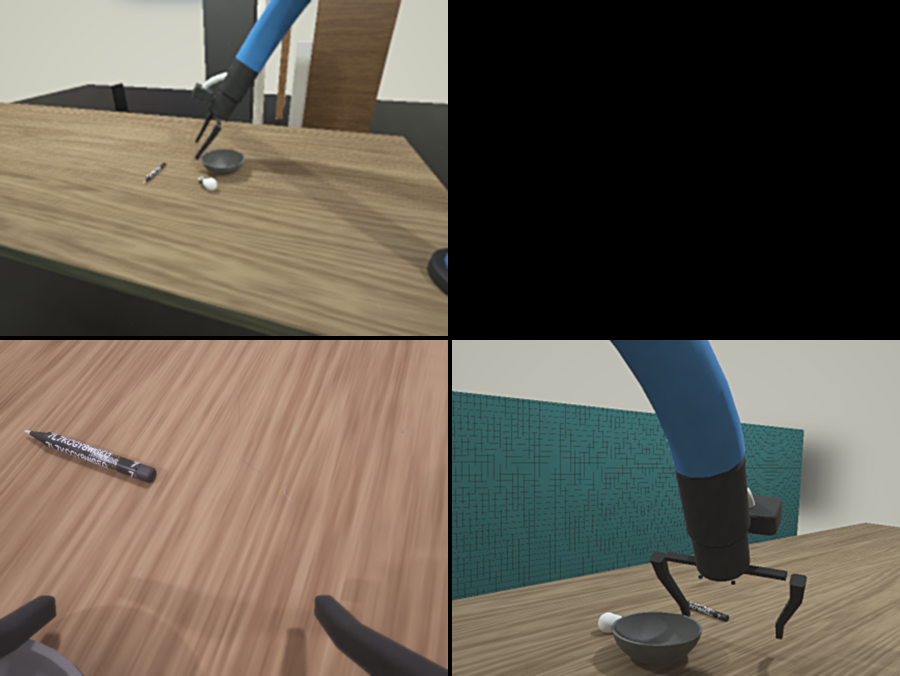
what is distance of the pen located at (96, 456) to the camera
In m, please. 0.171 metres.
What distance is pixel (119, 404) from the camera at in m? 0.202 metres.
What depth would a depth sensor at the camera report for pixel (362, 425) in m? 0.188 metres.
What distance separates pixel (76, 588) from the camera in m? 0.147 metres.
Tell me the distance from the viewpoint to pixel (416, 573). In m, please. 0.145 metres.
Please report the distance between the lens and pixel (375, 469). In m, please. 0.173 metres.
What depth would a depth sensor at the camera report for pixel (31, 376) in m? 0.217 metres.
